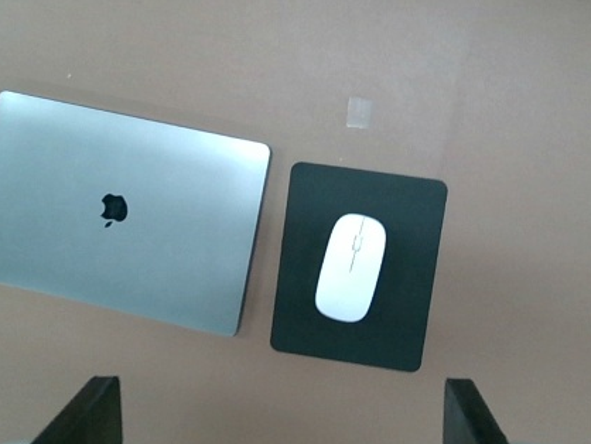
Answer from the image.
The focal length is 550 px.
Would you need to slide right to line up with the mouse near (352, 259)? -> yep
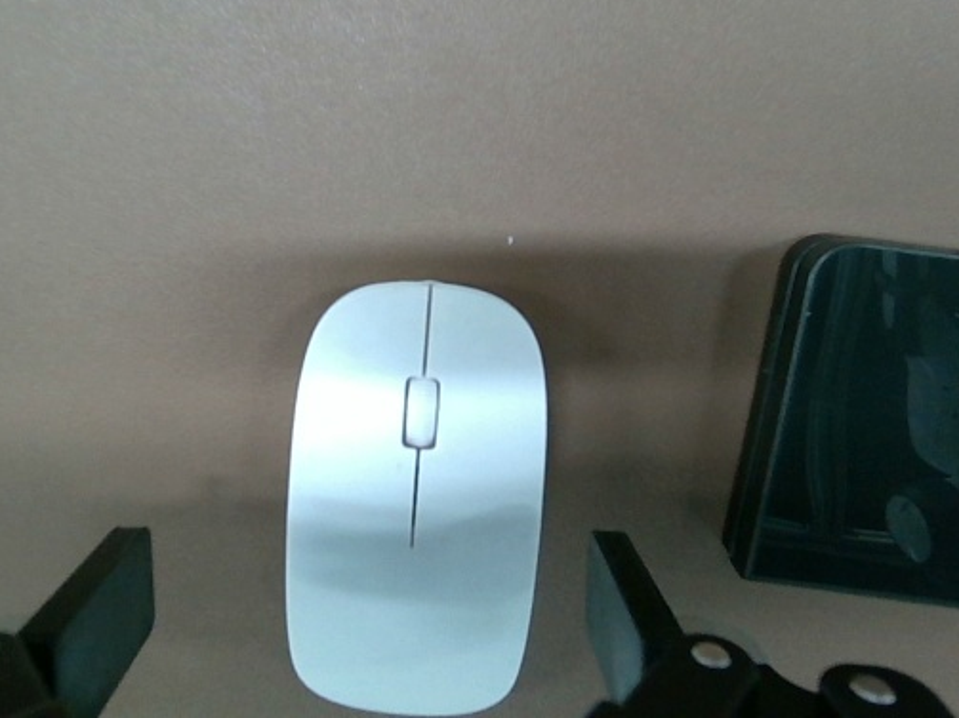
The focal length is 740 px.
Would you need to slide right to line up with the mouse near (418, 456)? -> yep
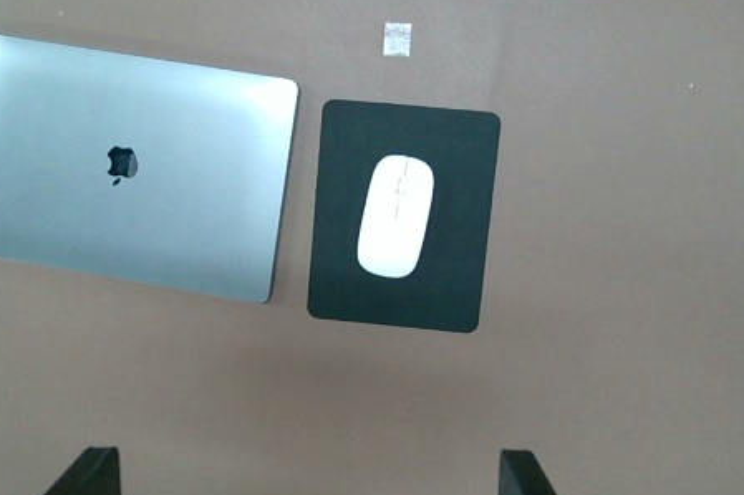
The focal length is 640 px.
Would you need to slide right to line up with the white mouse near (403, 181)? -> yep
